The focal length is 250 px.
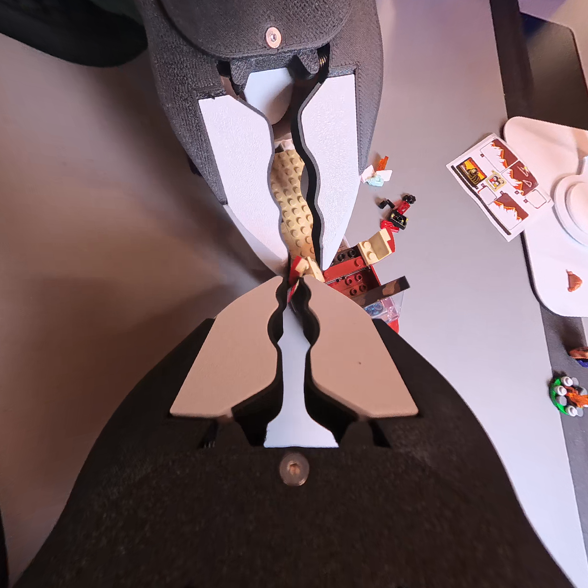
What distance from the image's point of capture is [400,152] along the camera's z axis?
24.6cm

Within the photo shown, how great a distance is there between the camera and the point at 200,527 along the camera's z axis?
4.2 centimetres

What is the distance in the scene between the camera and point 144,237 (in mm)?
184

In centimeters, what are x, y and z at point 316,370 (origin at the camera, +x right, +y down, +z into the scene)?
(0.7, 2.3, 7.5)

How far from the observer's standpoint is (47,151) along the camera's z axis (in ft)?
0.604

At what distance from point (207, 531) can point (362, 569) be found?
0.083ft

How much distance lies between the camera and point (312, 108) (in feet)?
0.359

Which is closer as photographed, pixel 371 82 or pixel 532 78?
pixel 371 82

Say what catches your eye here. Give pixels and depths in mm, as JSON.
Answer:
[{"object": "sticker sheet", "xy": [499, 190], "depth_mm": 256}, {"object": "chassis", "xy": [292, 197], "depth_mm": 188}, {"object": "white tray", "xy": [560, 255], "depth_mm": 250}]

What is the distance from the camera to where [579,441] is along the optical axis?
214 millimetres

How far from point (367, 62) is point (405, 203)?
0.142m

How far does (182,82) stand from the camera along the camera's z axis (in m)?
0.098

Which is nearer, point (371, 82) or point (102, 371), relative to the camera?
point (371, 82)

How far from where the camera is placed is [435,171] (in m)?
0.249

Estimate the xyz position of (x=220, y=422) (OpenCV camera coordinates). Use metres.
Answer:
(-0.018, 0.032, 0.062)

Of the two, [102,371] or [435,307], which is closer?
[102,371]

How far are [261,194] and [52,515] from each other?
0.213 metres

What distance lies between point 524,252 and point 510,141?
0.419 ft
